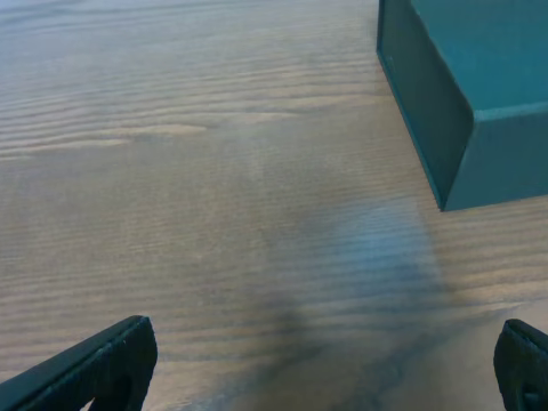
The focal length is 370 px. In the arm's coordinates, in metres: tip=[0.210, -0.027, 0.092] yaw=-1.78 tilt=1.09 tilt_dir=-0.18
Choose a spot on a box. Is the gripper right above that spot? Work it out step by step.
Box: pixel (539, 81)
Spot straight below the gripper: (330, 402)
Error right in the image ≈ 0.107 m
Error up in the image ≈ 0.130 m
Image right, in the arm's axes = (cos(yaw), sin(yaw)) = (cos(-1.78), sin(-1.78)) = (-0.208, -0.978)
Image up, in the arm's axes = (-sin(yaw), cos(yaw)) = (0.978, -0.208)
Move = error right * image right + error up * image up = 0.107 * (-0.208, -0.978) + 0.130 * (0.978, -0.208) = (0.105, -0.132) m
Goal = tip + move = (0.210, -0.027) + (0.105, -0.132) = (0.315, -0.159) m
Distance to move = sqrt(0.105^2 + (-0.132)^2) = 0.169 m
Lined up (within 0.02 m)? 0.169 >= 0.02, so no
